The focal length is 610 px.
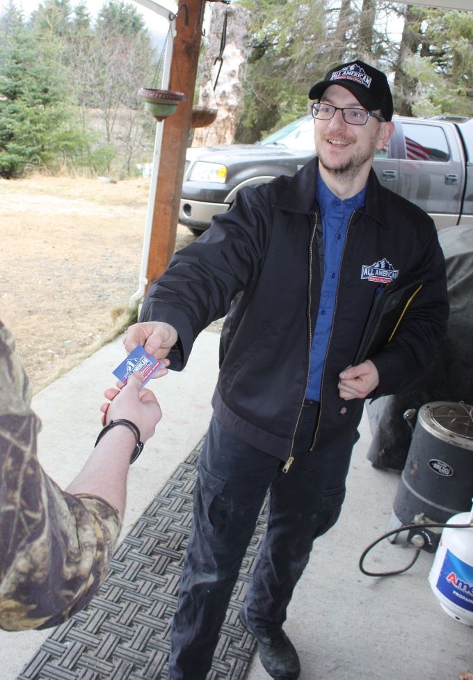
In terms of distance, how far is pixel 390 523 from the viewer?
324 centimetres

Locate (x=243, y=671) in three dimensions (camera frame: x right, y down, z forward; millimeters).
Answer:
(25, 1275, 2344)

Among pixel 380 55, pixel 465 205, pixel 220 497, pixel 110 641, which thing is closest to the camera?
pixel 220 497

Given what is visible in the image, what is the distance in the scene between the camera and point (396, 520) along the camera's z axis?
3197 mm

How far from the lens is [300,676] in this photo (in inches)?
92.4

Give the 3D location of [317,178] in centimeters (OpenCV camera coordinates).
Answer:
(26, -53, 198)

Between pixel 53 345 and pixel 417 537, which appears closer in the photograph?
pixel 417 537

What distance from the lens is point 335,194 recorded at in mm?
1971

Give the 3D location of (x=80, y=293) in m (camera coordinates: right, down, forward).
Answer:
(-1.78, -0.53, 6.93)

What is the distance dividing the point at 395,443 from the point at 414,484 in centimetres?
60

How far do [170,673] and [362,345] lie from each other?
4.29ft

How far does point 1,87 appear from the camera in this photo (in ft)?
42.6

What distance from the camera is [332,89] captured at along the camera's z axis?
204 centimetres

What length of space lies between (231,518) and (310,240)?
0.93 m

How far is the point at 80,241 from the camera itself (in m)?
8.90

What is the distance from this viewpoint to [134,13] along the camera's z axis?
14500mm

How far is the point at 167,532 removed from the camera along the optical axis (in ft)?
9.97

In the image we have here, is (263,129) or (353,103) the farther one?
(263,129)

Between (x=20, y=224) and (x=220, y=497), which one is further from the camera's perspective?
(x=20, y=224)

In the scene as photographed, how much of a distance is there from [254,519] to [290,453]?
0.96 ft

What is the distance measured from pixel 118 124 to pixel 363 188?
13627mm

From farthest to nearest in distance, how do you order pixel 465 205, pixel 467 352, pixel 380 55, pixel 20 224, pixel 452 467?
pixel 380 55 > pixel 20 224 > pixel 465 205 > pixel 467 352 > pixel 452 467

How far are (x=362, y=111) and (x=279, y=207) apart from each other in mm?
461
